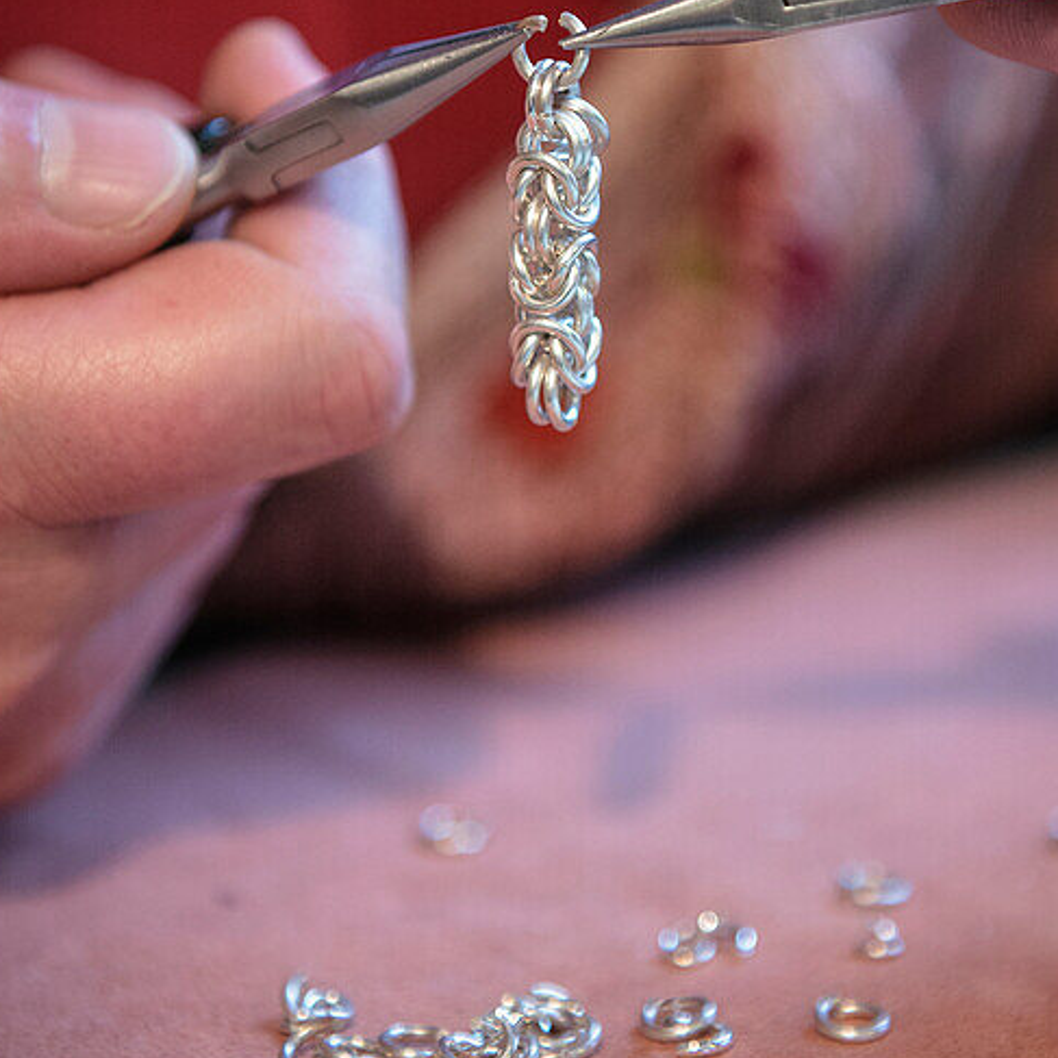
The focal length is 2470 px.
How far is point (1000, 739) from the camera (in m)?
0.273
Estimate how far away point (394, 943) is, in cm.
23.7
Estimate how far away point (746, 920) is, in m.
0.241
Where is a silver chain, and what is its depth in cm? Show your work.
Pixel: (555, 240)
Endpoints: (555, 426), (565, 14)
Size in pixels = sqrt((565 - 555)^2 + (426 - 14)^2) = 412 px
Actual size ≈ 3.9 cm
Distance = focal length * actual size / size in pixels = 2470 * 3.9 / 412 = 23.4 cm
